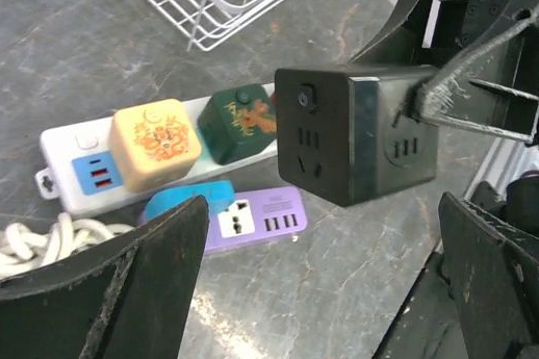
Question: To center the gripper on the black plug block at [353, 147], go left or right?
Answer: right

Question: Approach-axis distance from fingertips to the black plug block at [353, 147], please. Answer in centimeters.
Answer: 2.8 cm

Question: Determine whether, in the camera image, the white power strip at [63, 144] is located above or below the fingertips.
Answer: above

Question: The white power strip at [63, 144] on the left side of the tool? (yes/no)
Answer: yes

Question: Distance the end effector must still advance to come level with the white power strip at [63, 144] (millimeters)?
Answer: 138 mm

